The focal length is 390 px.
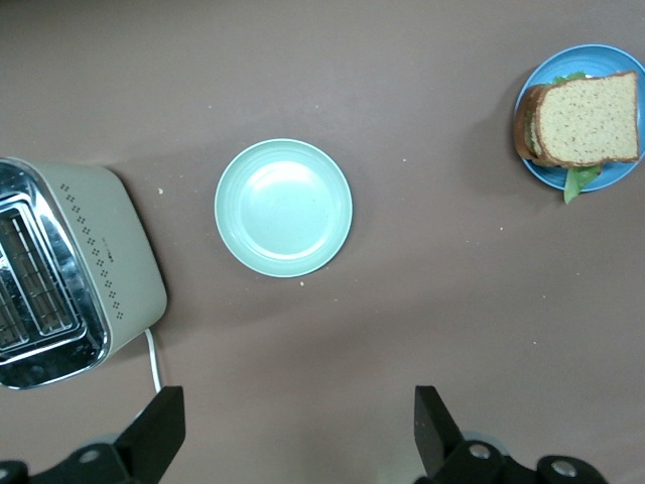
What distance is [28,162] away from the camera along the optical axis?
41.7cm

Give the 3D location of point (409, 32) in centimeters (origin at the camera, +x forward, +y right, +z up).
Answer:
(54.8, 11.9, 30.2)

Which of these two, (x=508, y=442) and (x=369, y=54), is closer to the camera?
(x=369, y=54)

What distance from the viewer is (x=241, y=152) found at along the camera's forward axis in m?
0.548

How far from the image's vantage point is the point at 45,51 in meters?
0.556

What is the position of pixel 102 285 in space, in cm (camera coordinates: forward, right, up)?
(44.3, -25.5, -4.5)

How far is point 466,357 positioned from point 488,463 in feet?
1.853

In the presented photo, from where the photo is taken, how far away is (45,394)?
24.85 inches

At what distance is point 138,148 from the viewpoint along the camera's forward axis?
575mm

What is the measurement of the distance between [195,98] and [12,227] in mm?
283

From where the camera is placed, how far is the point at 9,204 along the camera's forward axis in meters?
0.405

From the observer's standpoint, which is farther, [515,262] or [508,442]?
[508,442]

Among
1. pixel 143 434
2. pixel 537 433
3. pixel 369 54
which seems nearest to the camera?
pixel 143 434

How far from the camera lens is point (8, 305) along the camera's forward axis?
425 mm

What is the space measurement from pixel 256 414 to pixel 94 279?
34.6cm

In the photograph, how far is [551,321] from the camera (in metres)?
0.609

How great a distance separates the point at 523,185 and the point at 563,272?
0.152m

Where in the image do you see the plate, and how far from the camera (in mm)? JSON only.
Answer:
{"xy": [545, 173], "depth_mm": 562}
